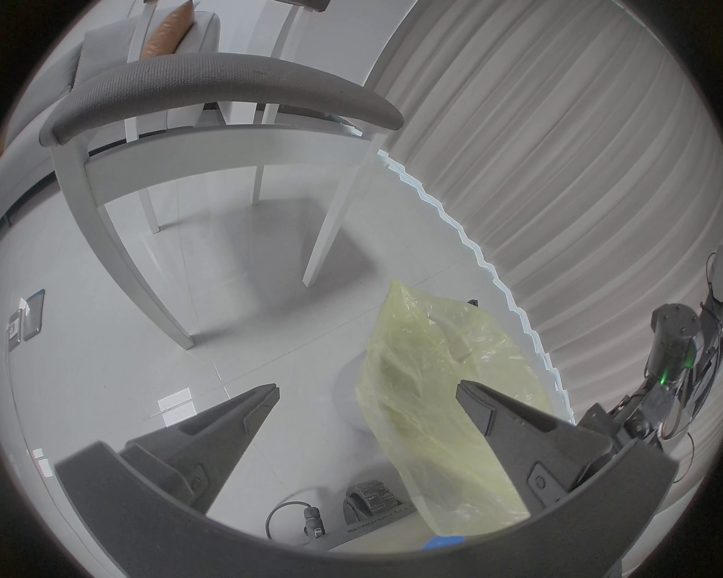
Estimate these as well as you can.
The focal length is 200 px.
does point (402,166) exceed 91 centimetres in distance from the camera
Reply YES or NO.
YES
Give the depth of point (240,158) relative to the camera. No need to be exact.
Approximately 14 centimetres
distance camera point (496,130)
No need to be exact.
Approximately 86 centimetres
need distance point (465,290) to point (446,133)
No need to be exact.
Approximately 113 centimetres
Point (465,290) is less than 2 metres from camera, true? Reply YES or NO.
YES
